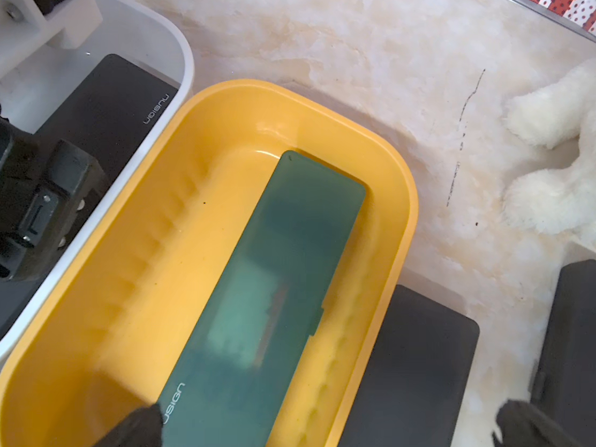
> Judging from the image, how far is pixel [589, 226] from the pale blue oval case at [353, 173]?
Pale blue oval case not found
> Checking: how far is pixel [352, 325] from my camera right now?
9.4 in
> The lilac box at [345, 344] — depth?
Not visible
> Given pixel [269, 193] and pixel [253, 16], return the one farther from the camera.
Pixel [253, 16]
